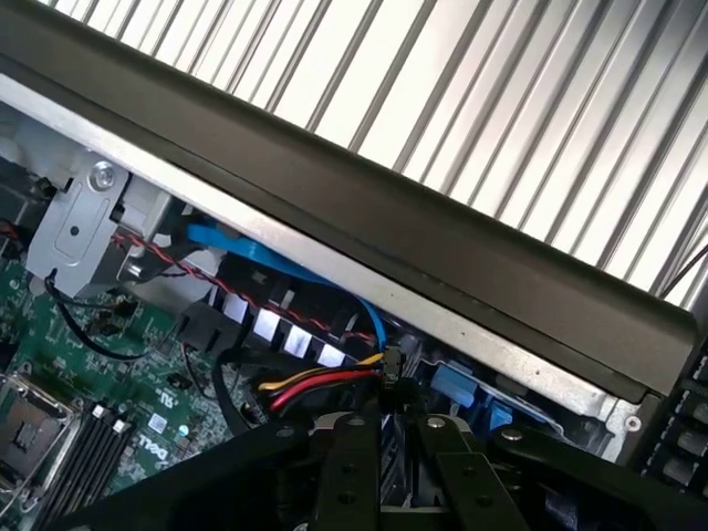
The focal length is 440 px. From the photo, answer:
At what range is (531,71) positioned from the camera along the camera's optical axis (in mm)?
328

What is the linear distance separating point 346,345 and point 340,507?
0.158m

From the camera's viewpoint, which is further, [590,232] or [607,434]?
[590,232]

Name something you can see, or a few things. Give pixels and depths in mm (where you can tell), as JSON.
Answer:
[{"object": "disk", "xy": [397, 466]}, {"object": "case wall", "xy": [443, 254], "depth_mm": 155}]

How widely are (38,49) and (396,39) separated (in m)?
0.249

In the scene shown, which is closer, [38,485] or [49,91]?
[49,91]

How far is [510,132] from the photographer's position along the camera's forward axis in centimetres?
32.8

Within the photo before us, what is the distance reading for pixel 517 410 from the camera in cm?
18.7

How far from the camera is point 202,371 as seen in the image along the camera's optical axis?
331 mm

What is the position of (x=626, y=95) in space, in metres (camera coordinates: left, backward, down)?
(-0.200, -0.316, -0.128)

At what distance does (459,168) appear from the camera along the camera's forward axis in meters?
0.333

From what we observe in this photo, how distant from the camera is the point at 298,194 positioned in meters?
0.166

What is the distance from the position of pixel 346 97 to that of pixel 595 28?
19.3 cm

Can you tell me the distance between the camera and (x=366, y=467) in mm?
84

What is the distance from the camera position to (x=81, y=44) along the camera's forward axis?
189 mm

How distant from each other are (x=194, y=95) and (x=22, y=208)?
0.856 ft

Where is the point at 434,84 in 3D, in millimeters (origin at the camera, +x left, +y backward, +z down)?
(-63, -340, -146)

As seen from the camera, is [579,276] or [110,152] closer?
[579,276]
